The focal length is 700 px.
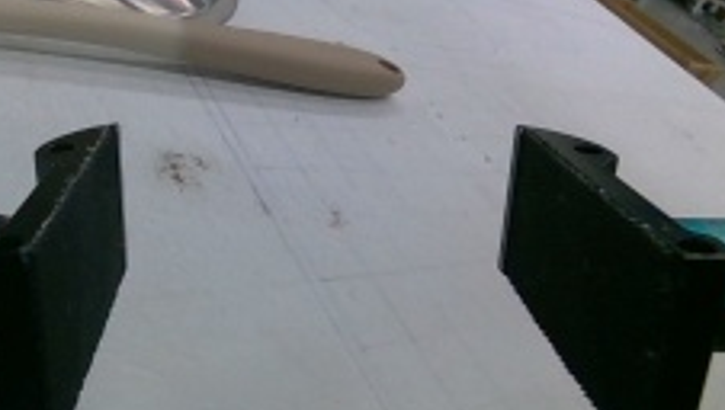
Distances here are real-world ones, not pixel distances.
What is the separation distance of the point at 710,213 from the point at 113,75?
13.96 inches

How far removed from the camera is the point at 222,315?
0.18 meters

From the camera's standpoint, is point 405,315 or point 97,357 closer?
point 97,357

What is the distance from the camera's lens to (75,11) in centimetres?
21.5

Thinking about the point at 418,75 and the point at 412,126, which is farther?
the point at 418,75

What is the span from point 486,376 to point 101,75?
156mm

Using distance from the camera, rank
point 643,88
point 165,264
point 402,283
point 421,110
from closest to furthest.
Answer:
1. point 165,264
2. point 402,283
3. point 421,110
4. point 643,88

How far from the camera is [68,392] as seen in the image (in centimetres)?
7.6

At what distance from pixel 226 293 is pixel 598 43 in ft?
1.71

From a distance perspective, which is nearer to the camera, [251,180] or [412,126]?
[251,180]

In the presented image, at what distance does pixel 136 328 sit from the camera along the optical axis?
163 millimetres

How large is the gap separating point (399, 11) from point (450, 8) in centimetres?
6.9

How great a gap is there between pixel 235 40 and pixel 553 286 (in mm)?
187

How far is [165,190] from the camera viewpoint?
20.1 centimetres

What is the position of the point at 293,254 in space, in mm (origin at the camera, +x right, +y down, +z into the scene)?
(-22, 15, 212)

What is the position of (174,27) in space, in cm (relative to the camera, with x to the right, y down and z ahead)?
(-6.7, -6.4, 23.9)

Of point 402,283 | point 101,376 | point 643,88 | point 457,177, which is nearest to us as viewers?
point 101,376

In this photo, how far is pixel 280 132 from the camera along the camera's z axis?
258mm

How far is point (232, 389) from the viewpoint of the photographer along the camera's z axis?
0.17 metres

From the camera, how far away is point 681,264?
0.248ft

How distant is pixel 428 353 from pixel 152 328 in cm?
8.5

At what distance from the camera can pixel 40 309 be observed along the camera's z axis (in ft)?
0.22

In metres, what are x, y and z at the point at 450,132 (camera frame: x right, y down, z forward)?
(0.039, -0.034, 0.334)
